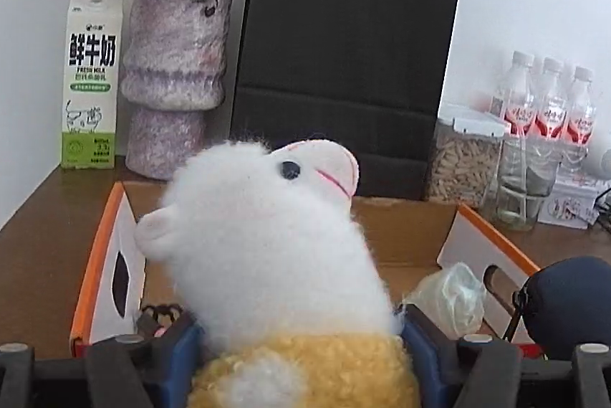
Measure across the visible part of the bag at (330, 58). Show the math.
Physical size ≈ 25.2 cm
Edges: (241, 43), (443, 79)
Size in pixels = √((443 - 241)² + (79 - 43)²) = 205 px
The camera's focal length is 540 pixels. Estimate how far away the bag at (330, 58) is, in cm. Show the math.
Depth = focal length · physical size / size in pixels = 540 · 25.2 / 205 = 66.4 cm
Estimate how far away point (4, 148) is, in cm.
73.0
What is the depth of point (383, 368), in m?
0.107
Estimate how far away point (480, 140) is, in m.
0.690
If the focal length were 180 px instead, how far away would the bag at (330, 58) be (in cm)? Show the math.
Depth = focal length · physical size / size in pixels = 180 · 25.2 / 205 = 22.1 cm
